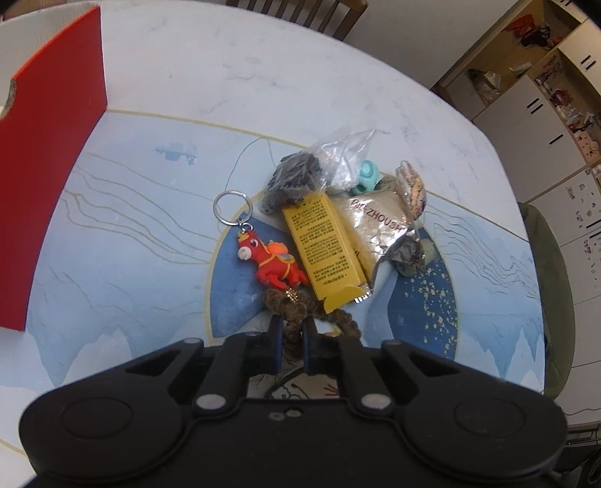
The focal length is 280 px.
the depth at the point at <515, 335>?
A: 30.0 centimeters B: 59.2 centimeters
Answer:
A: 30.0 centimeters
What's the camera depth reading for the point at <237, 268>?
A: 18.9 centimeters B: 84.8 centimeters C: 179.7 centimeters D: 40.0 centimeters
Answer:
A: 18.9 centimeters
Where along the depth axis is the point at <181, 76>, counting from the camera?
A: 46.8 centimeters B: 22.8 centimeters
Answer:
B: 22.8 centimeters
